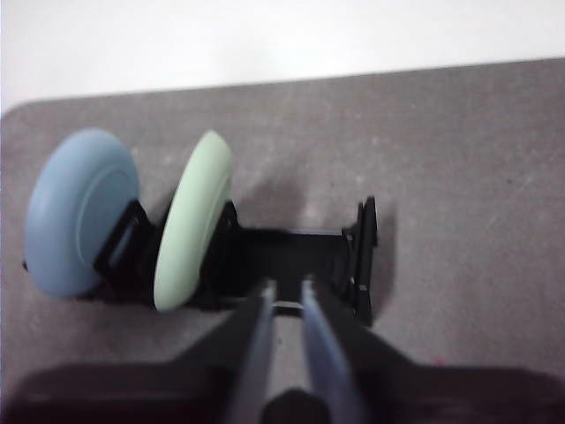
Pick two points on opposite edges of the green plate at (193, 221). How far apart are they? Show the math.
Actual span ≈ 18.0 cm
Edges: (161, 310), (222, 137)
Span in pixels = √((222 − 161)² + (310 − 137)²) = 183 px
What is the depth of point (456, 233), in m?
0.474
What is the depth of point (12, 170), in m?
0.753
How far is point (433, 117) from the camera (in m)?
0.621
